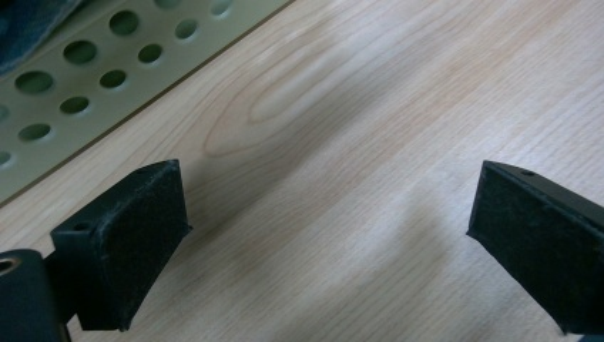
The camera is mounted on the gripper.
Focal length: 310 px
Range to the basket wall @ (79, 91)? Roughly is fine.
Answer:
It's roughly 10 cm from the lens.
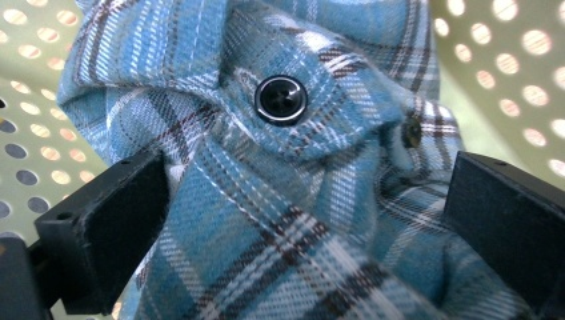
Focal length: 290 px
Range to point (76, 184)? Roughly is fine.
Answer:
It's roughly 15 cm from the lens.
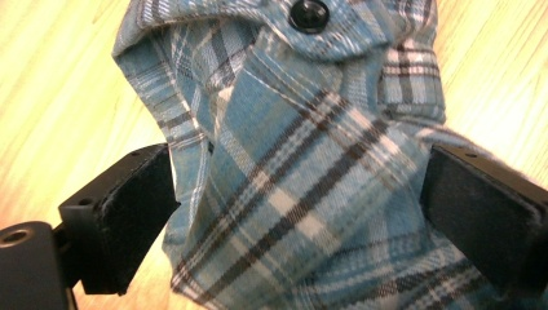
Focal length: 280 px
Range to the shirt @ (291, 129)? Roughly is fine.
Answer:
It's roughly 7 cm from the lens.
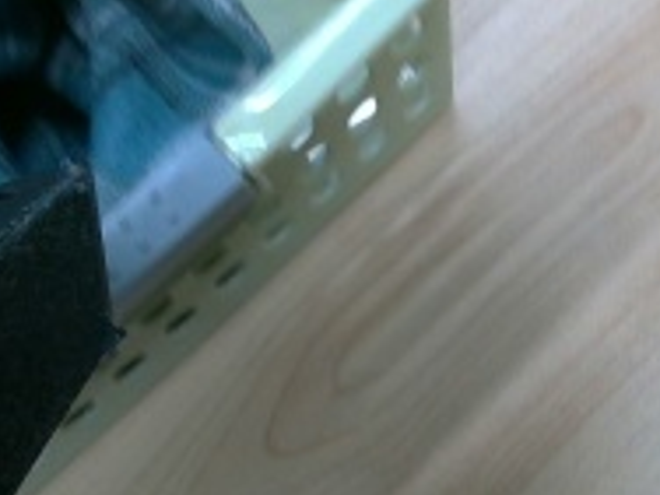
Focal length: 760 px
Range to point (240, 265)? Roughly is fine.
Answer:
It's roughly 18 cm from the lens.
